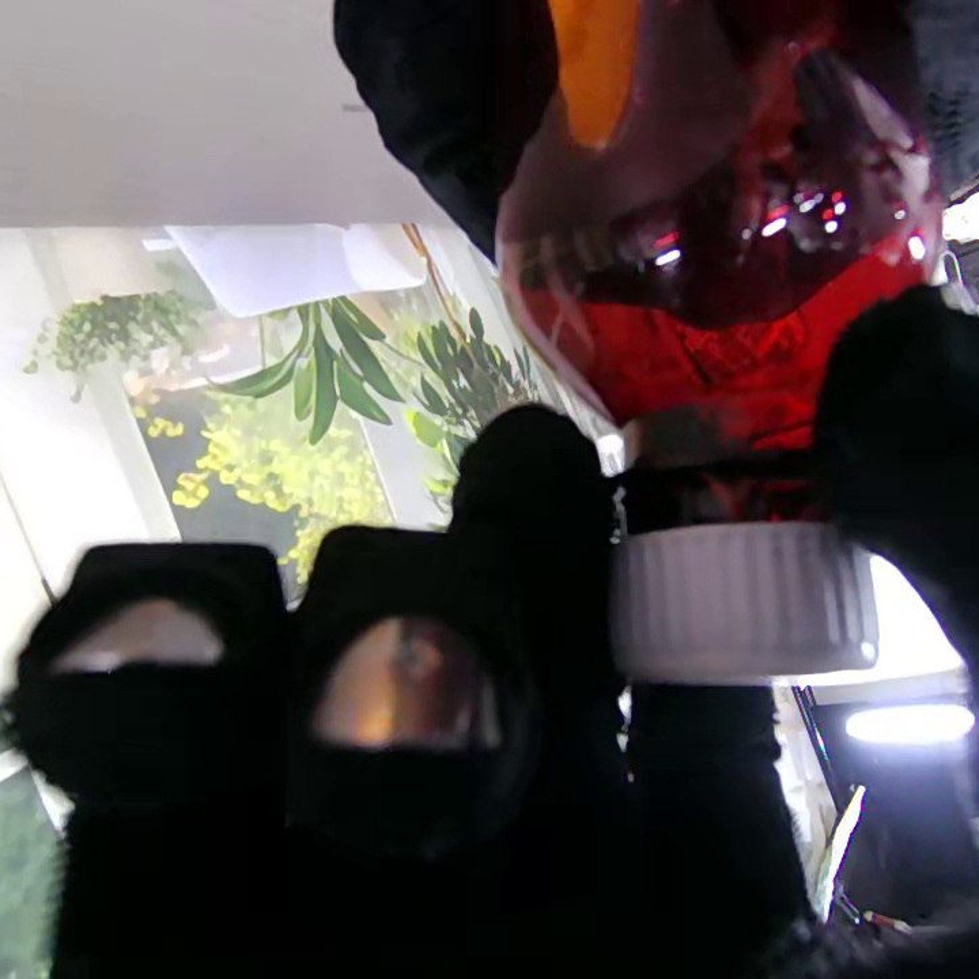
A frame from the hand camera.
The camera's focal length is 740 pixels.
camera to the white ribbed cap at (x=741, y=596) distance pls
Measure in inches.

Depth: 3.0 inches.

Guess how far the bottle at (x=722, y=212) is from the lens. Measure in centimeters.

Roughly 8.2 centimeters from the viewpoint.

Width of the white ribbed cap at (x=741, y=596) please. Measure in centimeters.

Around 1.6 centimeters across.

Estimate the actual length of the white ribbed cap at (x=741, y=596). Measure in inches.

Probably 1.1 inches.

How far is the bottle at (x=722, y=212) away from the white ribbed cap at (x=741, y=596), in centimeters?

Around 4.2 centimeters, point to point.

